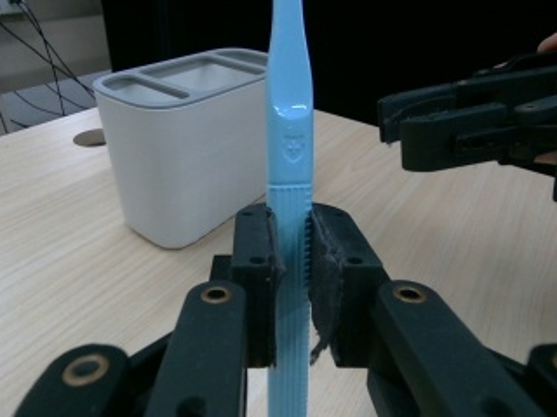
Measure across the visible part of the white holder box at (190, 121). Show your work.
Actual size ≈ 13.0 cm
Opposite edges: (176, 60), (215, 226)
Size in pixels = √((215 - 176)² + (226 - 60)²) = 171 px
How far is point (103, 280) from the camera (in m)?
0.254
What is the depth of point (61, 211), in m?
0.315
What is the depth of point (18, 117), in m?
1.909
